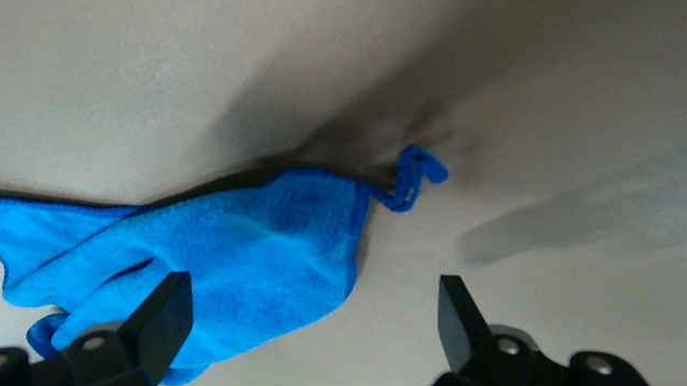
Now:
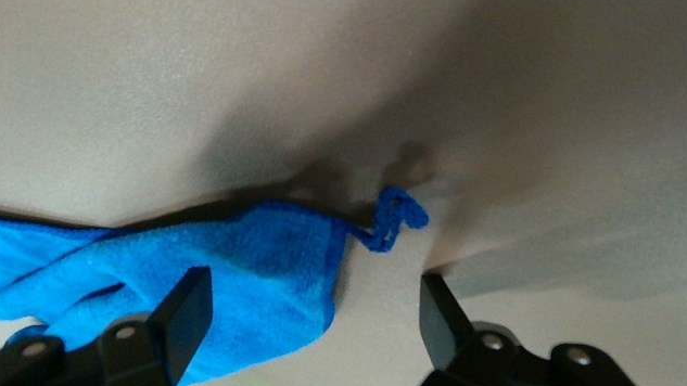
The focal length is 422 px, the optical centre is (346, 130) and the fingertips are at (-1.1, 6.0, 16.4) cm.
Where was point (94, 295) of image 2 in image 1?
[122, 273]
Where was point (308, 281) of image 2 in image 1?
[335, 240]
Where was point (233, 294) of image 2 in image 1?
[257, 265]
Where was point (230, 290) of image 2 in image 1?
[255, 260]
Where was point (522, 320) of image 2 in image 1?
[539, 281]
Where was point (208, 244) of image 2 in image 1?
[240, 208]
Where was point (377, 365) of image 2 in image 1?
[394, 336]
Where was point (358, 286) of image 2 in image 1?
[378, 252]
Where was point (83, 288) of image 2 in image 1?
[109, 268]
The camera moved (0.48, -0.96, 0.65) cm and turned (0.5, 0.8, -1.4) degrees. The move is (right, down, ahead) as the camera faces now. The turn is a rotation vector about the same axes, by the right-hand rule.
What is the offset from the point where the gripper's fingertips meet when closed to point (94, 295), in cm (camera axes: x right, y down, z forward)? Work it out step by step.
Same point in image 1: (122, 273)
Lens distortion: small
With the camera's turn undone = (122, 273) rotated by (-0.5, -0.8, 1.4) degrees = (110, 273)
Shift in y = 273 - 295 = -22 px
Pixels from centre = 273 - 130 = 143 px
Depth = (focal length × move down - pixels from centre × move ahead) / shift = (422 × (-0.96) - 143 × 0.65) / (-22) = (-405.12 - 92.95) / (-22) = -498.07 / (-22) = 22.6 cm
Right of the camera ≈ -13.7 cm
Down from the camera ≈ 9.0 cm
Offset = (right, down, depth) - fingertips = (-13.7, 9.0, 22.6) - (-1.1, 6.0, 16.4) = (-12.6, 3.0, 6.2) cm
If I closed now, would that point be between the fingertips? no
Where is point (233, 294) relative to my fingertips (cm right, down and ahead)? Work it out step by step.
Same point in image 1: (257, 265)
Lens distortion: small
With the camera's turn undone = (257, 265) rotated by (-0.5, -0.8, 1.4) degrees = (247, 267)
Shift in y = 267 - 294 = -27 px
Pixels from centre = 267 - 130 = 137 px
Depth = (focal length × move down - pixels from centre × move ahead) / shift = (422 × (-0.96) - 137 × 0.65) / (-27) = (-405.12 - 89.05) / (-27) = -494.17 / (-27) = 18.3 cm
Right of the camera = (x - centre x) × depth / focal length = (233 - 346) × 18.3 / 422 = -4.9 cm
Down from the camera = (y - centre y) × depth / focal length = (294 - 130) × 18.3 / 422 = 7.1 cm
Offset = (right, down, depth) - fingertips = (-4.9, 7.1, 18.3) - (-1.1, 6.0, 16.4) = (-3.8, 1.1, 1.9) cm
If I closed now, would that point be between the fingertips? no
